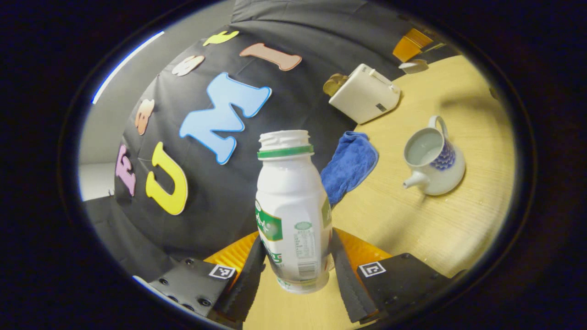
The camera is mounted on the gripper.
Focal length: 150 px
1. Is the distance from the camera to the surface at (x=299, y=244) greater than the distance to the surface at (x=346, y=194)? (Y/N)
N
2. If I'm looking through this camera, how far away is the surface at (x=259, y=64)?
approx. 505 mm
3. Please compare the surface at (x=401, y=101) and the surface at (x=259, y=165) and say which is nearer to the camera.
the surface at (x=401, y=101)
4. camera to the surface at (x=325, y=76) longer than camera to the surface at (x=262, y=198)? (Y/N)
Y
5. How far does the surface at (x=401, y=101) sit from the surface at (x=262, y=198)?
approx. 508 mm
6. Distance from the surface at (x=259, y=165) to the surface at (x=325, y=76)?
approx. 529 mm
